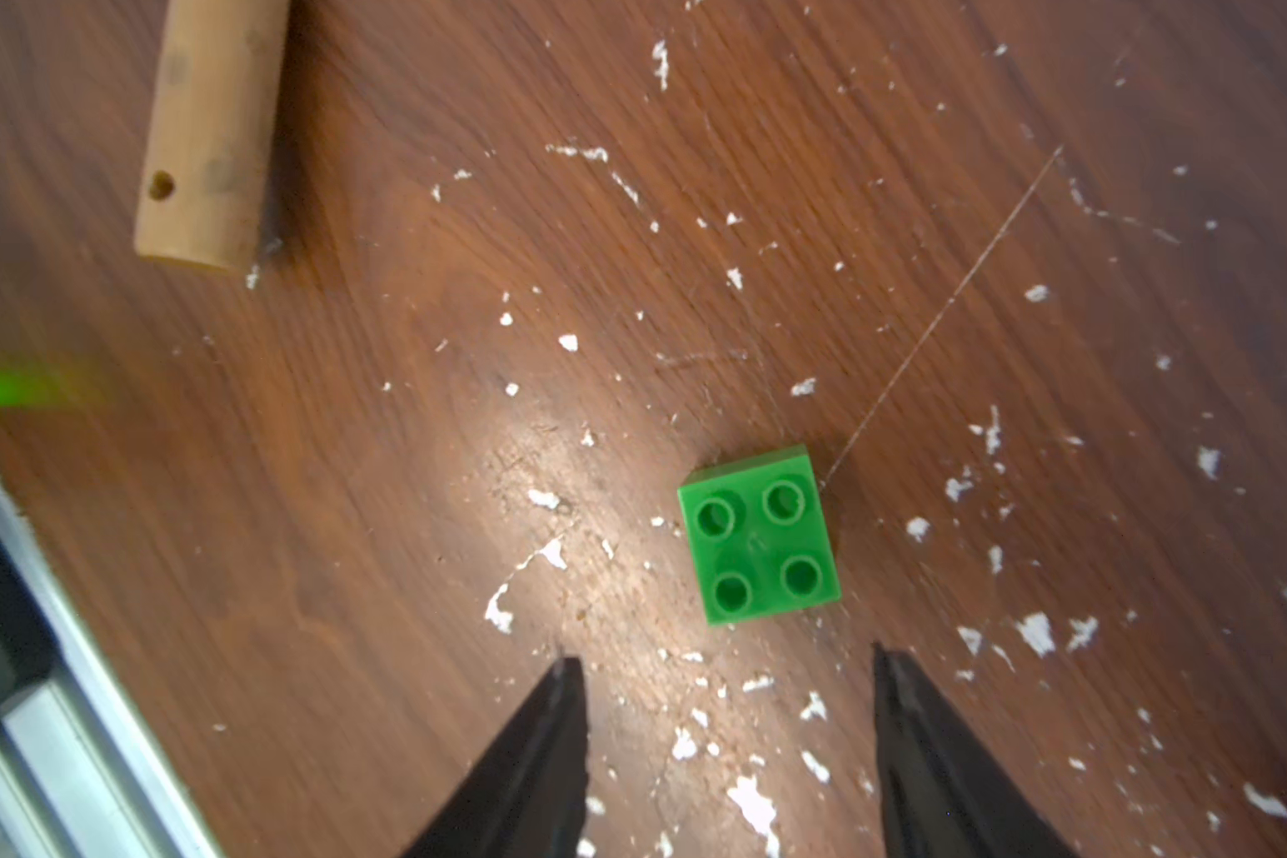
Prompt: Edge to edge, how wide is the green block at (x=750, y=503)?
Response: 3.1 cm

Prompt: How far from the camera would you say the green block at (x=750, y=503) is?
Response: 12.9 cm

